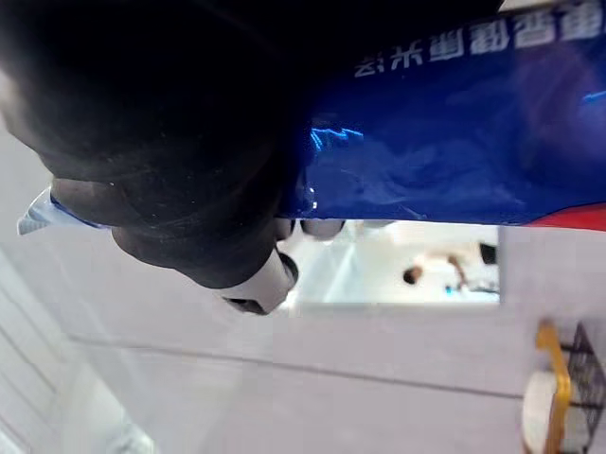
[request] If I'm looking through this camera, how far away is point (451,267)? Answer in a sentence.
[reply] From the lens, point (451,267) is about 46.0cm away.
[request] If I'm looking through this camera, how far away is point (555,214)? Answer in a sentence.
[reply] From the lens, point (555,214) is about 6.4cm away.
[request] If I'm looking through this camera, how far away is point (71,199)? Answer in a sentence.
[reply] From the lens, point (71,199) is about 7.0cm away.
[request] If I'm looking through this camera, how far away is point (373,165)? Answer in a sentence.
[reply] From the lens, point (373,165) is about 7.3cm away.
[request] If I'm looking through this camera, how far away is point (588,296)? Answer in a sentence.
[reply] From the lens, point (588,296) is about 39.9cm away.
